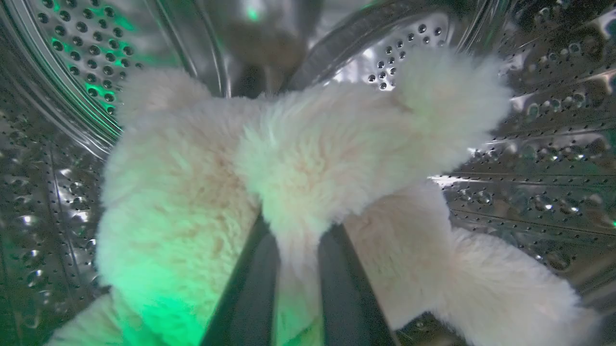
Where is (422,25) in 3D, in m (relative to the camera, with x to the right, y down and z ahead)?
(0.135, -0.163, 0.261)

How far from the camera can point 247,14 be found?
0.772ft

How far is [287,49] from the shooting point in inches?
10.32

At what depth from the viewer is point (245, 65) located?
0.870ft

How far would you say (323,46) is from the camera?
0.268 m

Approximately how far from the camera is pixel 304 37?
0.843ft

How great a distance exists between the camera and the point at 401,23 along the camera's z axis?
0.260 meters

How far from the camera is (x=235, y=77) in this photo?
27.1 centimetres

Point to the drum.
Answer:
(529, 144)

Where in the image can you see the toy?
(289, 158)

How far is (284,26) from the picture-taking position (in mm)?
248
